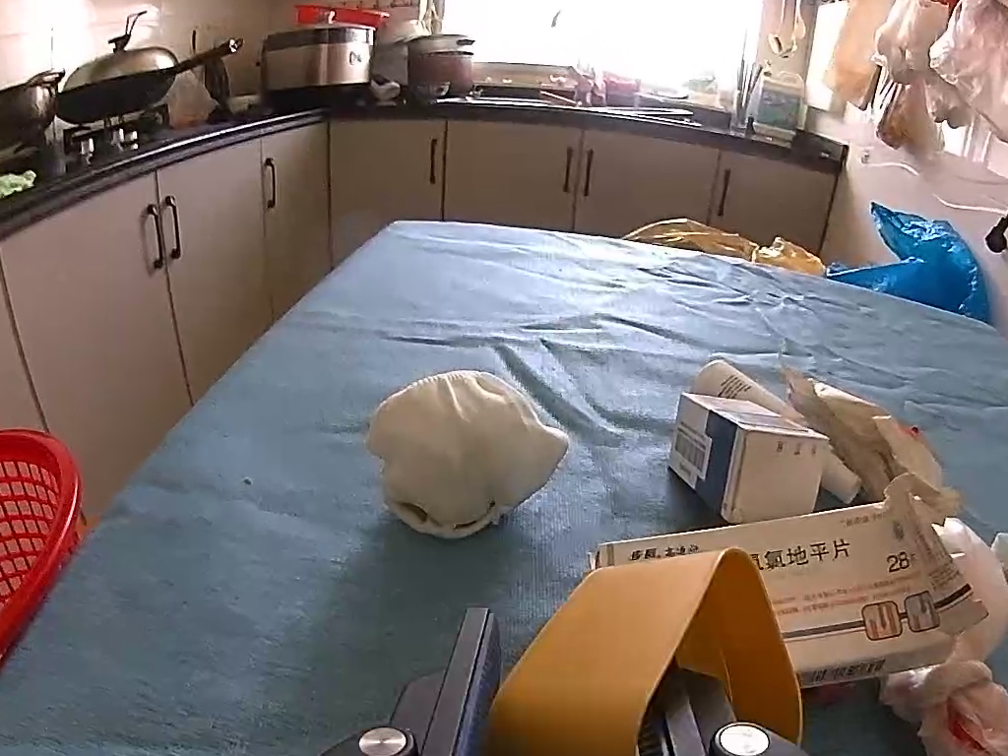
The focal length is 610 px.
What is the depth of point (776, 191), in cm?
144.2
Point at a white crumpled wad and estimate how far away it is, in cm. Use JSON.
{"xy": [460, 455], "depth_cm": 20.1}
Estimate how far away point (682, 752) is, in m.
0.08
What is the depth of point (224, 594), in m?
0.18
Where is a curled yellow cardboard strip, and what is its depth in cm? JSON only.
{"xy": [626, 725], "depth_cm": 8.1}
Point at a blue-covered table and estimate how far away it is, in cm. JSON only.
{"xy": [332, 366], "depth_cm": 31.3}
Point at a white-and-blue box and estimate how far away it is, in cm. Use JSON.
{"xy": [750, 455], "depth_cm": 20.0}
